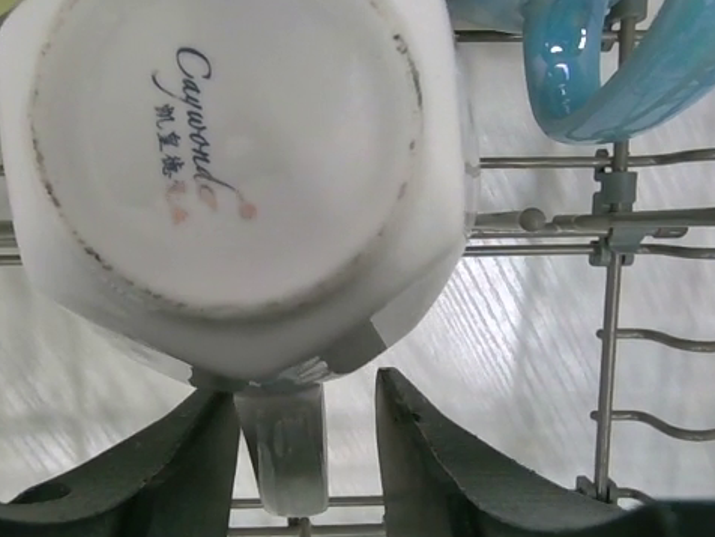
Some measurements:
[INFO] est. distance the white mug @ [233, 131] to the spot at pixel [418, 473]: 5.8 cm
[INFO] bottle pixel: Not in this picture
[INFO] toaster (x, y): Can't see any toaster
